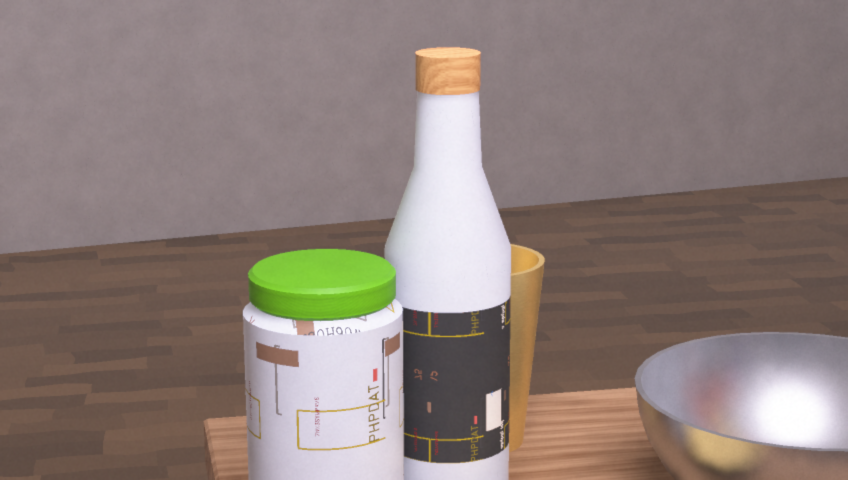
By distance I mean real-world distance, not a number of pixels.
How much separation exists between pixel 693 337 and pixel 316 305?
2.500 m

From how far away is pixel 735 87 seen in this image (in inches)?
166.53

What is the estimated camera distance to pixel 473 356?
0.805m

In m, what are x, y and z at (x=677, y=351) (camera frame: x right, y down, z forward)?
(0.132, 0.058, 0.900)

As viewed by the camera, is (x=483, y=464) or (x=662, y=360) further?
(x=662, y=360)

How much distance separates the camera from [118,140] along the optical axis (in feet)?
12.345

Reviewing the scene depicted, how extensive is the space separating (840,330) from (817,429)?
238.4cm

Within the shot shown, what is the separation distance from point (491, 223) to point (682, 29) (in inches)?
134.96

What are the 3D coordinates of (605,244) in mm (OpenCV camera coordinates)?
(399, 10, 3798)

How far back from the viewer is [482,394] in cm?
81.3

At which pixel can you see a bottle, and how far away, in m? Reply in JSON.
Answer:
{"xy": [452, 284], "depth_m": 0.793}

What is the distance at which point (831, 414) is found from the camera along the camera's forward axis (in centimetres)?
91.1

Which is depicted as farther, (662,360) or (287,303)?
(662,360)

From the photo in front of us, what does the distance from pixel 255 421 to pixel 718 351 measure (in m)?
0.269

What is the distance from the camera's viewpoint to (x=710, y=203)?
4.143 metres

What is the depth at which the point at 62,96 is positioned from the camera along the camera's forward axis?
3699 millimetres

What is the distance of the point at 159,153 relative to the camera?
3.800 metres
